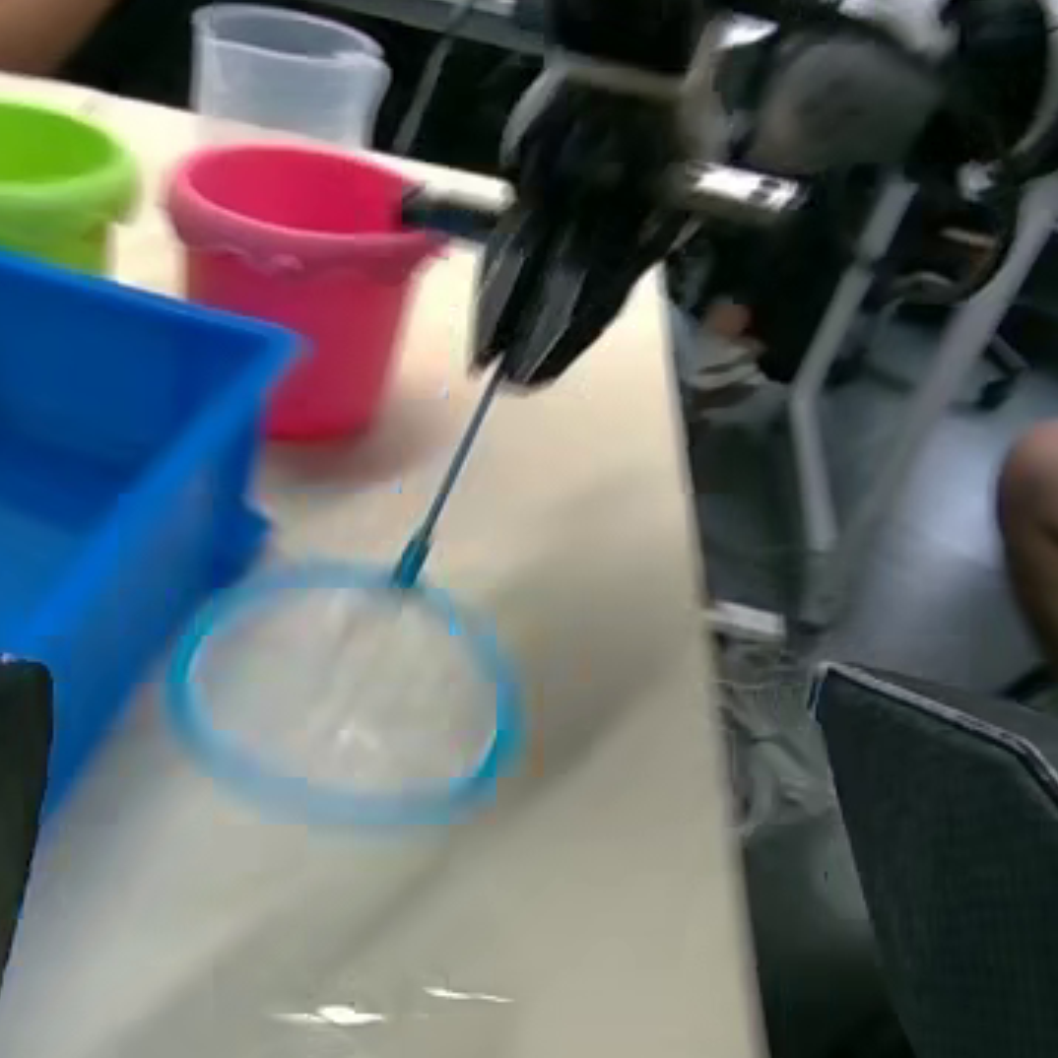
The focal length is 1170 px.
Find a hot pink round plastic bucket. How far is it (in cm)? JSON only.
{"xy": [294, 237], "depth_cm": 42.2}
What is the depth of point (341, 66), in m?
0.571
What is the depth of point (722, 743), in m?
0.406
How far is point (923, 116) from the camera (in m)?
0.410
